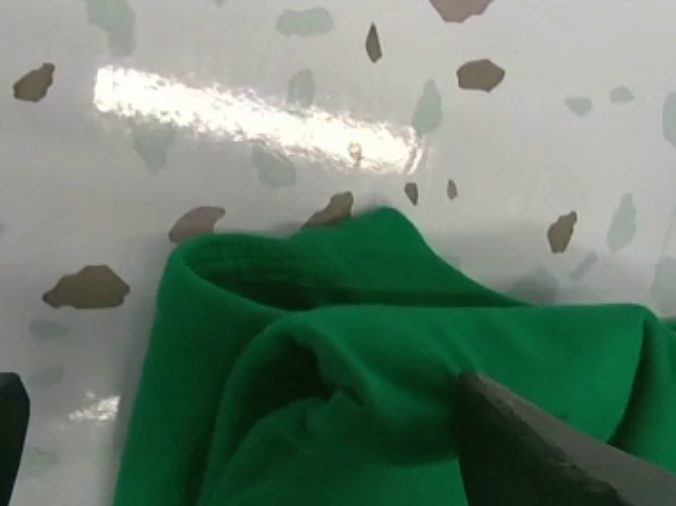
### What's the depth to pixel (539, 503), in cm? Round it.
11 centimetres

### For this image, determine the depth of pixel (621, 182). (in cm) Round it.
22 centimetres

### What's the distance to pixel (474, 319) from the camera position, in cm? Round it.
16 centimetres

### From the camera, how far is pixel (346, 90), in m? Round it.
0.18 metres

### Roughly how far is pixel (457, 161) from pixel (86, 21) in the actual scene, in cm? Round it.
10 centimetres

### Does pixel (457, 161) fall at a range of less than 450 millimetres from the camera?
yes

